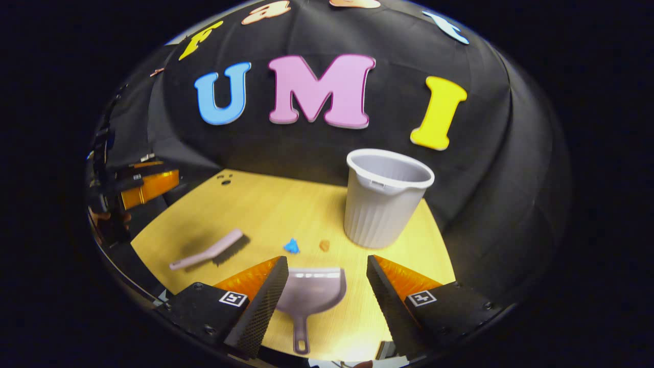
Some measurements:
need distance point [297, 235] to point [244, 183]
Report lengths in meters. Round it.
0.42 metres.

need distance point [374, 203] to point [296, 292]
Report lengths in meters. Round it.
0.29 metres.

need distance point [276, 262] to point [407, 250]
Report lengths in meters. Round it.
0.43 metres.

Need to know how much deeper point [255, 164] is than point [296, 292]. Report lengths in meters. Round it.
0.42 metres.

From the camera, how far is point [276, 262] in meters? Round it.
0.12 metres.

